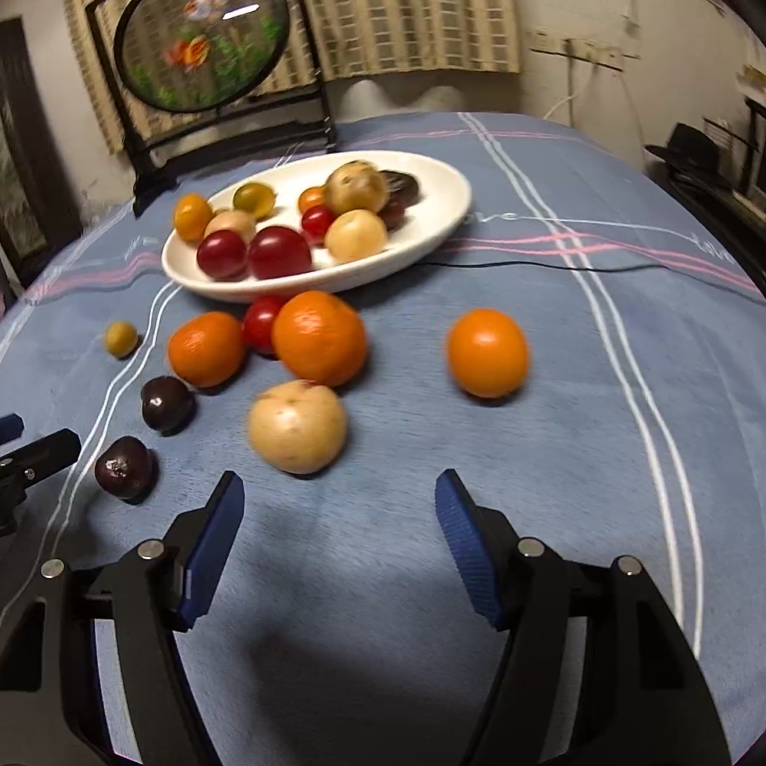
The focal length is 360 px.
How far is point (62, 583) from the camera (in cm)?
5.5
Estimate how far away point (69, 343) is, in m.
0.27
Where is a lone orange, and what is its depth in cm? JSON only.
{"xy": [488, 352], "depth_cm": 13.8}
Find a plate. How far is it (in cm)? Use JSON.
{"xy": [441, 236], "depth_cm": 20.1}
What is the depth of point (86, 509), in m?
0.16
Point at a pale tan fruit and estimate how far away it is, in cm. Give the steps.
Location: (298, 435)
Opposite edges: (247, 414), (346, 439)
Size in the image = √((346 - 247)² + (439 - 414)²) = 102 px
Actual size ≈ 4.2 cm
Depth = focal length · actual size / size in the image = 360 · 4.2 / 102 = 14.8 cm
